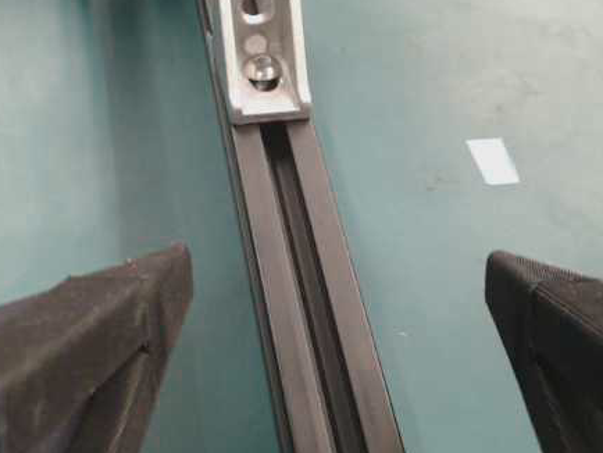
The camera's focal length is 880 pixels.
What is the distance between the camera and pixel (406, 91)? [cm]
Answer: about 26.8cm
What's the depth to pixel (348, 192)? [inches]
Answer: about 9.4in
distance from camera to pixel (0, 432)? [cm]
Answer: about 10.0cm
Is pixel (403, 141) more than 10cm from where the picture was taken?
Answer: yes
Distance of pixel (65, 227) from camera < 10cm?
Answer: no
